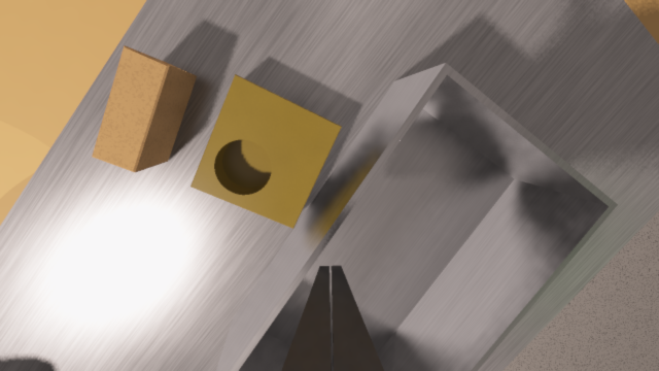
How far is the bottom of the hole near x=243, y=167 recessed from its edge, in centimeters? 1.8 cm
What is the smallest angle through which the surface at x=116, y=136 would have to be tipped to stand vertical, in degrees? 90 deg
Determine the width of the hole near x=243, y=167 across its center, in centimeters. 3.0 cm
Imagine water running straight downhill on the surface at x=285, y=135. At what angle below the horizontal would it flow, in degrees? 0 deg
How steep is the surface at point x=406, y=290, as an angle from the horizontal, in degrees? 0 deg
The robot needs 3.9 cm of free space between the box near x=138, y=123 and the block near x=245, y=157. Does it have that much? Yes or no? no
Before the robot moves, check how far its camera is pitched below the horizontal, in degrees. 76 deg
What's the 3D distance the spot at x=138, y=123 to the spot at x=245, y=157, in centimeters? 5.7 cm
